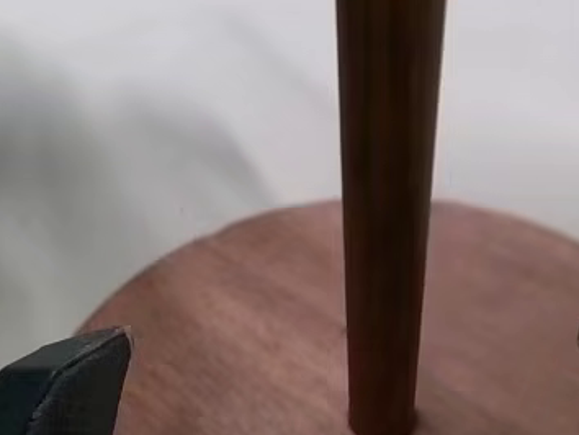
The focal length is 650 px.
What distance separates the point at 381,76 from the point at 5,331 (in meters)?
0.126

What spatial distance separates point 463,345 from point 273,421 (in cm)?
4.1

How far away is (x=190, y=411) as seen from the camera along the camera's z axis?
124mm

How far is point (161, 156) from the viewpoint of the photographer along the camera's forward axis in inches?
8.50

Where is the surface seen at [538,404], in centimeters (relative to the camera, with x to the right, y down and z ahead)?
(4.7, 3.5, 11.7)

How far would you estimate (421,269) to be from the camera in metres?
0.089

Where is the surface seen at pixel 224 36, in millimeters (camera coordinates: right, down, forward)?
(-27, -76, 281)

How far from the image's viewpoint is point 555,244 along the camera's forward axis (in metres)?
0.150

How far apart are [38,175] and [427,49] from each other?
0.564 feet

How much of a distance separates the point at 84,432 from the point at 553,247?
0.114m

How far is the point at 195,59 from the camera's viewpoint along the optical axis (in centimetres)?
26.8

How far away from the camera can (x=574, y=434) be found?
111mm

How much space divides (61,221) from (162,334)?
0.070 metres

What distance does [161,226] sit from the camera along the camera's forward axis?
7.25 inches

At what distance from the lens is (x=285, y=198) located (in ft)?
0.615

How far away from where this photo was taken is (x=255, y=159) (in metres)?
0.207

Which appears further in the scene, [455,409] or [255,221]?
[255,221]

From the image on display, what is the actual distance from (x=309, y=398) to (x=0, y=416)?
2.69 inches

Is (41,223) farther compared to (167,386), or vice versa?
(41,223)

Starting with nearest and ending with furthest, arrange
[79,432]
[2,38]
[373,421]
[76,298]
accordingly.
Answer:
[79,432]
[373,421]
[76,298]
[2,38]

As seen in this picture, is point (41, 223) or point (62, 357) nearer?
point (62, 357)

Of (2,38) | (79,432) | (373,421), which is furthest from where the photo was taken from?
(2,38)

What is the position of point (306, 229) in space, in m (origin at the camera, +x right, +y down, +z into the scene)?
(0.004, 0.003, 0.164)
